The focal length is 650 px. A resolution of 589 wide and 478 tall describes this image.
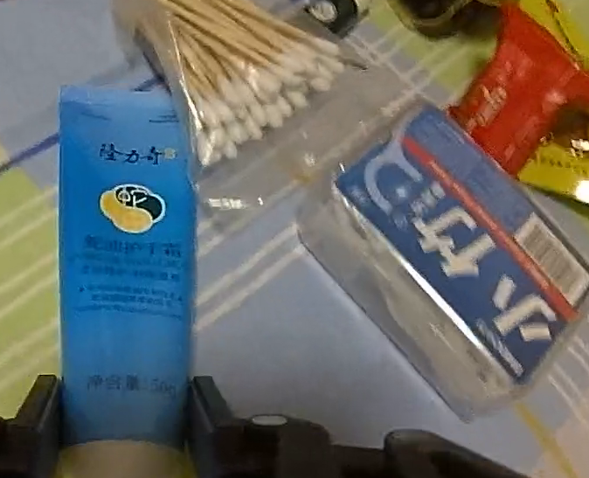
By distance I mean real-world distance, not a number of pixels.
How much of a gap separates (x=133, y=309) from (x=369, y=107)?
0.099 metres

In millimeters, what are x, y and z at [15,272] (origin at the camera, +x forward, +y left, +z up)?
(169, 77, -9)

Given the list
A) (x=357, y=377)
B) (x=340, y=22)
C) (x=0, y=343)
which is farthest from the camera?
(x=340, y=22)

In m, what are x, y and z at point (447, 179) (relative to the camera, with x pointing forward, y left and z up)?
(0.183, -0.044, 0.017)

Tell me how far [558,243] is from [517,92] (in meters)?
0.052

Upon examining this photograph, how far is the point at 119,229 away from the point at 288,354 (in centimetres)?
6.1

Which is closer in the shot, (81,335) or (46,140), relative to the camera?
(81,335)

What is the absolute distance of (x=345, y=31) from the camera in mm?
235

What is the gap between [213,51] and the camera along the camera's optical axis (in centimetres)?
19.3

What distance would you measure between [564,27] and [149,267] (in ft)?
0.730

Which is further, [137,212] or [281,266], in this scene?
[281,266]

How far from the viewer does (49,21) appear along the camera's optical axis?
207mm

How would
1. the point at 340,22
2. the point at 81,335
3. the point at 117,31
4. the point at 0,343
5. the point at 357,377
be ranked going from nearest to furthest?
the point at 81,335
the point at 0,343
the point at 357,377
the point at 117,31
the point at 340,22

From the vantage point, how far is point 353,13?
0.758ft

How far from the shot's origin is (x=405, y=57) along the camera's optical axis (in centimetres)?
24.3

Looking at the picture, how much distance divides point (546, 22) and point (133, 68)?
17.7cm

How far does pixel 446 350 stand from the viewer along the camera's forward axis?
0.171 meters

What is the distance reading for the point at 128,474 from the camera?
0.129m

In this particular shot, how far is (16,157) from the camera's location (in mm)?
184

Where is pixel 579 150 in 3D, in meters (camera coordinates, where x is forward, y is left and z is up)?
(0.225, -0.108, 0.031)

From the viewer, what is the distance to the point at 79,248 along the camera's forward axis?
14.2 cm

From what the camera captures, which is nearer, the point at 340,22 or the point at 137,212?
the point at 137,212
